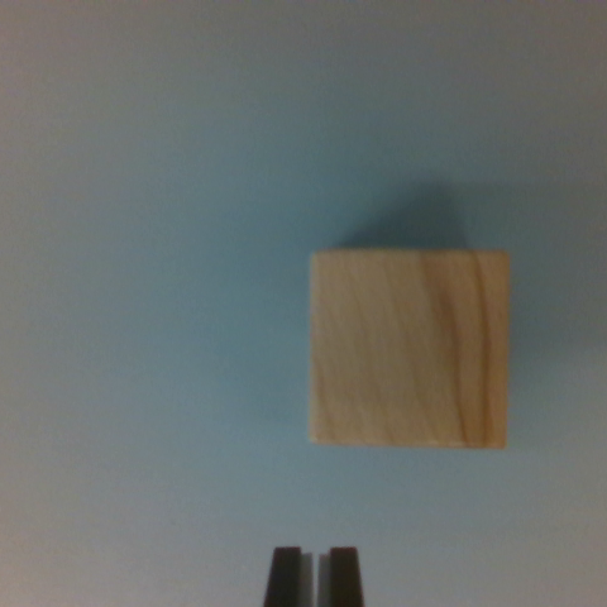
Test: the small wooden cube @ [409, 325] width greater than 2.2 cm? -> yes
